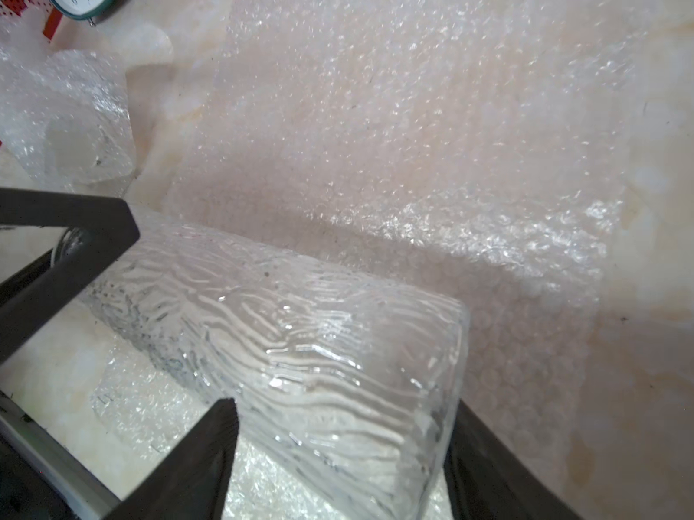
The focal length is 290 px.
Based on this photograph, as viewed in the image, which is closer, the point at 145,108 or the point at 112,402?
the point at 112,402

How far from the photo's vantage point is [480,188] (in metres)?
0.177

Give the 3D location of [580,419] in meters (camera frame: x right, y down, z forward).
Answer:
(0.108, 0.069, 0.142)

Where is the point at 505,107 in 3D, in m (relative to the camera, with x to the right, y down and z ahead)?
(0.097, -0.088, 0.184)

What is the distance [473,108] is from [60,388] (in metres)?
0.391

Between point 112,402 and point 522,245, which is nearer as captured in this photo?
point 522,245

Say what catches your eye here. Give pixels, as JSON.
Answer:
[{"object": "glass vase", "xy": [274, 342]}]

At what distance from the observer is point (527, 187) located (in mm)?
170

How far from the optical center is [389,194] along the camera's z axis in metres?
0.193

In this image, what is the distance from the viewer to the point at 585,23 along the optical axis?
18.2 centimetres

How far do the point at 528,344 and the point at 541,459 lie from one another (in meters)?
0.049

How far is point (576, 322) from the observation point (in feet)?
0.494

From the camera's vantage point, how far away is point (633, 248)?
0.151 meters

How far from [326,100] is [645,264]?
21.4 cm

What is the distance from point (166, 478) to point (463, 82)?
235mm

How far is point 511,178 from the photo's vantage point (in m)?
0.173

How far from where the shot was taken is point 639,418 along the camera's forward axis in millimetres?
137

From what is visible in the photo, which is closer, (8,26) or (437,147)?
(437,147)
